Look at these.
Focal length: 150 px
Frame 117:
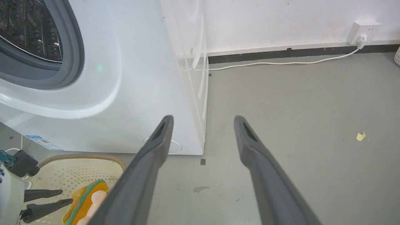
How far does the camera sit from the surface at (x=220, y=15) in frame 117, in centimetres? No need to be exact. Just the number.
64

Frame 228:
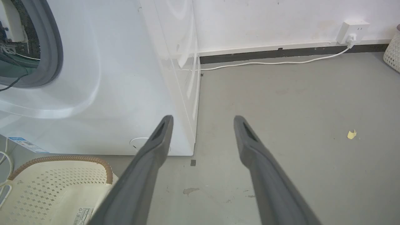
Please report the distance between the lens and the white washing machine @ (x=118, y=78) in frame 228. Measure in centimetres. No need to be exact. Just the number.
25

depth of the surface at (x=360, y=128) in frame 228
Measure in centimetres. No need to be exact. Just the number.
48

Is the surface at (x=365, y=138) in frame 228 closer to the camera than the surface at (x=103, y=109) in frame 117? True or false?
False.

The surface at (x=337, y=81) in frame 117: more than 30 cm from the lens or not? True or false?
True.

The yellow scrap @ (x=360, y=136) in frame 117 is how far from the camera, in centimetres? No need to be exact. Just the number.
47

